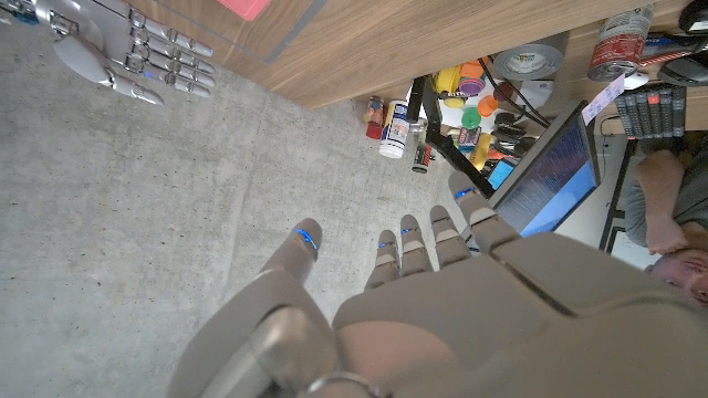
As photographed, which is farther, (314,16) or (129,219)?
(129,219)

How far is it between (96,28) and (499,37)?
605 millimetres

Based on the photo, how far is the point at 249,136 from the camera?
931mm

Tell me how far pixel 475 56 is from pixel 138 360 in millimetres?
1284

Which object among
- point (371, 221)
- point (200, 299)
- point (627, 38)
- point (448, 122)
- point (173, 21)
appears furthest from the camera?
point (371, 221)

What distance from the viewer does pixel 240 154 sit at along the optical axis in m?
0.925

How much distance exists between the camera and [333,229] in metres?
1.234

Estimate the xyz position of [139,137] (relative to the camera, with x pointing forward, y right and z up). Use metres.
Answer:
(0.752, -0.660, 0.207)

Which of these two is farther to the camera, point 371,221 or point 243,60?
point 371,221

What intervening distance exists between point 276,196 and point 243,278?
13.24 inches

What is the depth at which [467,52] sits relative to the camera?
454 millimetres

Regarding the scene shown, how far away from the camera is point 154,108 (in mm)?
760

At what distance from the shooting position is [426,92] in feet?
2.380

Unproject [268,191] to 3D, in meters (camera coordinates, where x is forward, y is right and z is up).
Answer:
(1.007, -0.357, 0.073)

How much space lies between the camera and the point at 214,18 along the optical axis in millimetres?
565

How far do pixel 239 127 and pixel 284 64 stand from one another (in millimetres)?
325

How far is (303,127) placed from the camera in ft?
3.440

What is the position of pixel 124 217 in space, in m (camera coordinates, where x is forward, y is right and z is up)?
(0.761, -0.717, -0.017)

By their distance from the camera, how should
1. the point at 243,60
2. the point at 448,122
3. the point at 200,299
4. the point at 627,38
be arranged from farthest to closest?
the point at 448,122 > the point at 200,299 > the point at 243,60 > the point at 627,38

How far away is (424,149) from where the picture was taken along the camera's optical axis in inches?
47.79

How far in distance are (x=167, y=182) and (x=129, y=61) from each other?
0.528 meters

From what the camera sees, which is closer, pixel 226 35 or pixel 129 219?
pixel 226 35

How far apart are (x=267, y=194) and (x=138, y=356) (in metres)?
0.671
